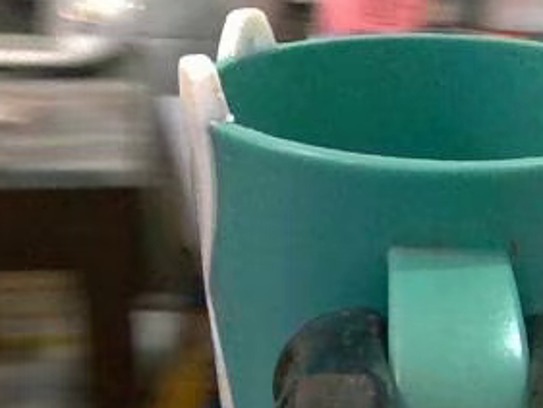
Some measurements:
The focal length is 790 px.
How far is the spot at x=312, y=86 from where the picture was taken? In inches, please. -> ~6.3 inches.
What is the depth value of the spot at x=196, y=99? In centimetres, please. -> ~11.3 centimetres.
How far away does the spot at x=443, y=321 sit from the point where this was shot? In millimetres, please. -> ~81 millimetres.
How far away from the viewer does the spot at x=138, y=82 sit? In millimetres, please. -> ~1018 millimetres.
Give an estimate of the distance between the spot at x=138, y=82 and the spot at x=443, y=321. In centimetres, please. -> ~96.7 centimetres.
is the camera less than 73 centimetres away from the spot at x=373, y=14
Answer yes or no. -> No.
